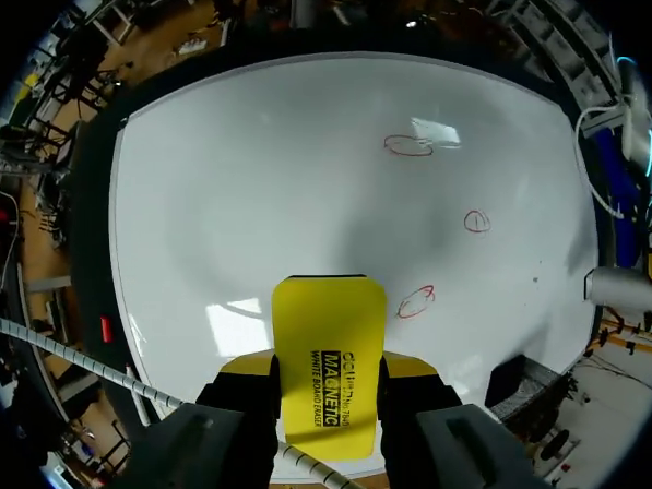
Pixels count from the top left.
Question: What's nearer the camera in this picture, point 464,331 or the eraser at 329,369?
Answer: the eraser at 329,369

Question: Could you estimate how far point 226,96 is from the camera, in cm? A rough figure will do.
Answer: about 21 cm

Question: Camera-to-point 298,188 range, in cm? A rough figure will do.
Answer: about 21 cm

Question: Give me the depth of point 153,212. I need it in cm. A rough figure will do.
Answer: about 21 cm

Question: please estimate depth for point 218,240
I need it in cm. A rough figure will do.
Answer: about 21 cm

Question: depth of point 485,199
I need it in cm. A rough figure will do.
Answer: about 22 cm

Question: Compute the depth of point 162,415 in camera coordinates. I need it in cm. A rough figure will do.
Answer: about 20 cm

Question: Estimate the distance that separates point 464,331 and the eraser at 329,369. I need it in cm. A rough figure will do.
Answer: about 21 cm

